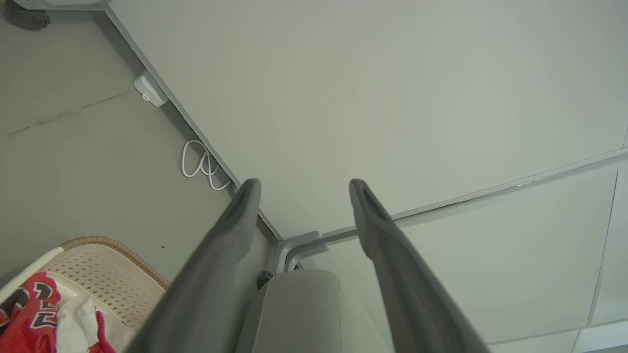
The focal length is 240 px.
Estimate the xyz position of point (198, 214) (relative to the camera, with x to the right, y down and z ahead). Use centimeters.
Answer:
(-34.9, 13.5, 71.7)

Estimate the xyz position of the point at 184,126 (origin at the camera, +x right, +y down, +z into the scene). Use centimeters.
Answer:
(-43.0, -14.2, 78.5)

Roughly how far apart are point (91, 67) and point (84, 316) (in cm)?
55.4

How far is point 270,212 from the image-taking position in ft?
2.96

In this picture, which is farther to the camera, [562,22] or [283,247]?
[283,247]

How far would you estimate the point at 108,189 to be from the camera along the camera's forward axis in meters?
0.51

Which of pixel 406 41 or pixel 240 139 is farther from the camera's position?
pixel 240 139

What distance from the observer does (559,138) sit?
2.191 ft

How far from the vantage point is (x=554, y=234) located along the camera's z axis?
0.85 metres

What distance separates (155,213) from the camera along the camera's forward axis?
59.0 cm

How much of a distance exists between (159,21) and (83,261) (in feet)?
1.83

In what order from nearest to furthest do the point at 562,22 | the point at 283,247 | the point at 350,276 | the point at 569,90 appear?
the point at 562,22 → the point at 569,90 → the point at 283,247 → the point at 350,276

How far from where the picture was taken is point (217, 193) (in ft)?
2.71

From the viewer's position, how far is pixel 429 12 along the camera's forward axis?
53.4cm

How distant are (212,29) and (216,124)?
256 millimetres

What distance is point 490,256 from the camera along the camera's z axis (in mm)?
942

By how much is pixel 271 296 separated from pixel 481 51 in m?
0.85
